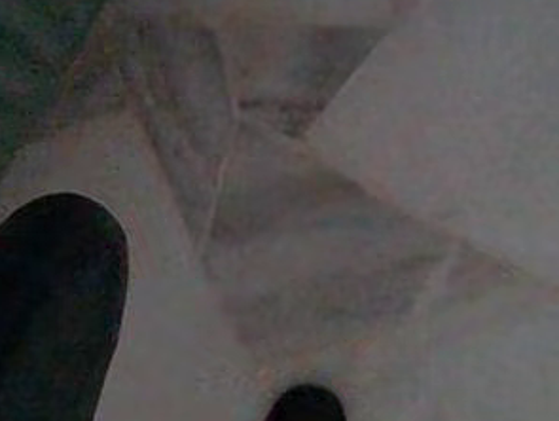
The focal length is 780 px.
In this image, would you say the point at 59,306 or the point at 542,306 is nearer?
the point at 59,306

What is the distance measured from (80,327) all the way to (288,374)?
56.5cm

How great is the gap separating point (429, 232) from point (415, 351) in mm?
100

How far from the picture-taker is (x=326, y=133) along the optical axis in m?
0.644

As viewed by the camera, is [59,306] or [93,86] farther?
[93,86]

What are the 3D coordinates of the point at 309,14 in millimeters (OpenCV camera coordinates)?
(26, -167, 650)

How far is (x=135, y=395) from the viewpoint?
0.638 metres

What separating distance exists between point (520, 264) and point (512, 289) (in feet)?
0.071

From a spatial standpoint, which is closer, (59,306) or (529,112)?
(59,306)

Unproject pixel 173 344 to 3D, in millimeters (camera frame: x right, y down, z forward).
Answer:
(-86, 109, 640)

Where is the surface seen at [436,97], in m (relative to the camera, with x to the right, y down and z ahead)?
(0.134, -0.096, 0.646)

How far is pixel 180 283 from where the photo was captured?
643mm

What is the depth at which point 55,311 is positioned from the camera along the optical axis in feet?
0.264

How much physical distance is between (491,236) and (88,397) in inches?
22.78

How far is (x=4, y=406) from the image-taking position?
0.226ft

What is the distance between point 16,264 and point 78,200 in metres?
0.017

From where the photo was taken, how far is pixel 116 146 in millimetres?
648

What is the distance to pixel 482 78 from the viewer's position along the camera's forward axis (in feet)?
2.123

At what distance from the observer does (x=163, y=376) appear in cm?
63.9

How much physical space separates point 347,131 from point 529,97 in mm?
160

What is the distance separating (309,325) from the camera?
25.18 inches
